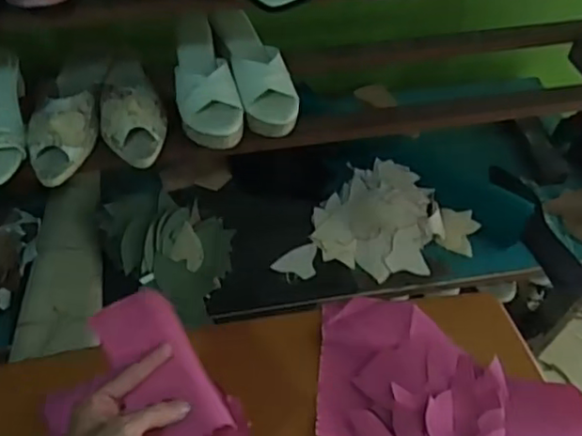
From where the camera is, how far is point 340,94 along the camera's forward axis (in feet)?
4.20

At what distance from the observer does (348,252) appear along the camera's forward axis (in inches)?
40.92

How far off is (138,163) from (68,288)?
0.26m

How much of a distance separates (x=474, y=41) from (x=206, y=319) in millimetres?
631

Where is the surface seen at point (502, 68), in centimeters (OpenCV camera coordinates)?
(43.0, -30.9, 127.8)

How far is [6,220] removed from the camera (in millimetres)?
1021

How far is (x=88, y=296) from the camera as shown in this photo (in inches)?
36.42

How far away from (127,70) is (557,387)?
0.73 m

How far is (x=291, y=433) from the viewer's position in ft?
2.48

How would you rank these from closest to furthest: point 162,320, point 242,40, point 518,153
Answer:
point 162,320, point 242,40, point 518,153

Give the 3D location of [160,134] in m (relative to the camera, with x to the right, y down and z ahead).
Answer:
(-0.177, -0.112, 0.808)

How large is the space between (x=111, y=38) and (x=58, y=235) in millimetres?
316

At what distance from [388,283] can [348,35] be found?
0.50 meters

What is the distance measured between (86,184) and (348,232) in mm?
456

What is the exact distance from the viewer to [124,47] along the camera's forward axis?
911 mm

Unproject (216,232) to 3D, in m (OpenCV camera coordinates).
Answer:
(-0.126, 0.023, 1.022)

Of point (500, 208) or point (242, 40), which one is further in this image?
point (500, 208)

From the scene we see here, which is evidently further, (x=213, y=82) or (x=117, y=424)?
(x=213, y=82)

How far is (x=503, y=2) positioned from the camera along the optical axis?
1199mm

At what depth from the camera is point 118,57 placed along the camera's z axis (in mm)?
908

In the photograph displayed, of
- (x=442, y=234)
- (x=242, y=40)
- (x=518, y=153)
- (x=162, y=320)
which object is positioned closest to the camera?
(x=162, y=320)

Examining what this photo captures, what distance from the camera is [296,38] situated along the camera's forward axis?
1198 mm

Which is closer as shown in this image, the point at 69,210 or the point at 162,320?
the point at 162,320
